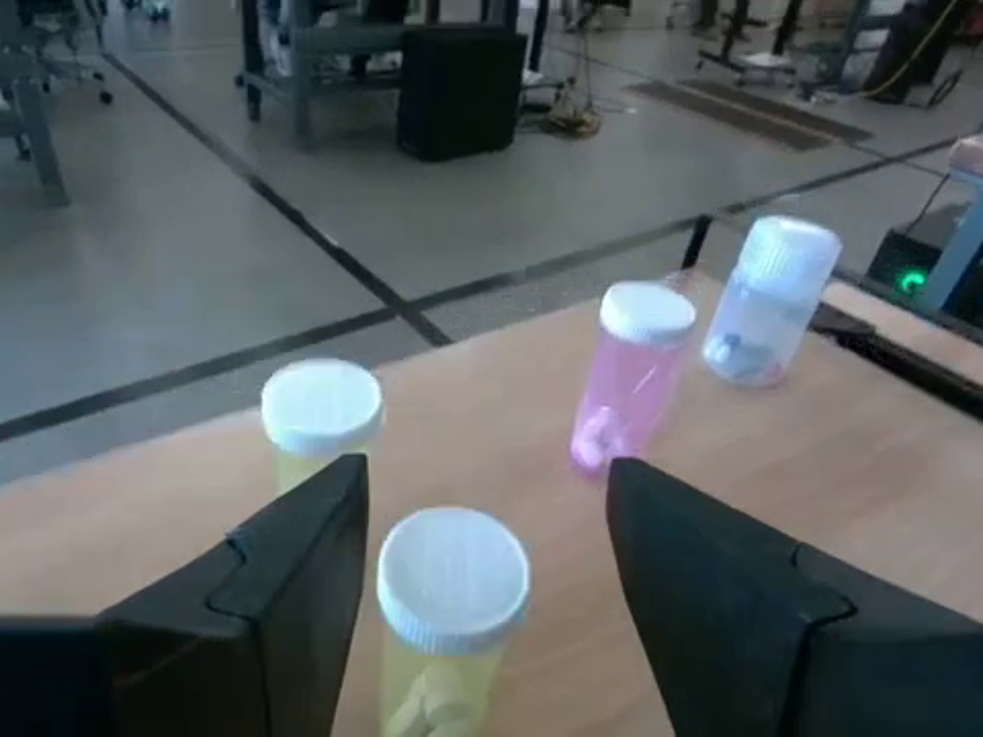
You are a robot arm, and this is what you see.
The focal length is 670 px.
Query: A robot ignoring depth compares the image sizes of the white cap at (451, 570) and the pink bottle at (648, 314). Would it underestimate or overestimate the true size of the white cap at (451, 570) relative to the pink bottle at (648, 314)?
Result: Overestimate.
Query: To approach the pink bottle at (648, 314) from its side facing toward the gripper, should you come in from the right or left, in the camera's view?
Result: Left.
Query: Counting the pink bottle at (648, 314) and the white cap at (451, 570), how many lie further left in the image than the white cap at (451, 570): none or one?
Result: None.
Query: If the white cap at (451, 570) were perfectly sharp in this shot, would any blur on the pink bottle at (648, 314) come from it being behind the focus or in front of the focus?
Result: Behind the focus.
